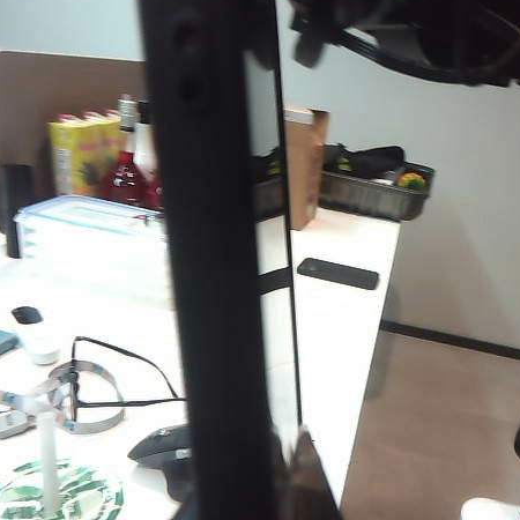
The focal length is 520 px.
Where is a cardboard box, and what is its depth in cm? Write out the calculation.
Position in the image: (305, 126)
Edges: (306, 109), (306, 223)
Size in the image = 223 - 109 = 114 px
True size ≈ 29.6 cm
Depth = focal length * true size / size in the image = 520 * 29.6 / 114 = 135.0 cm
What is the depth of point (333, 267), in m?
1.09
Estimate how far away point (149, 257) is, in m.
0.79
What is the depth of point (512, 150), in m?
2.12
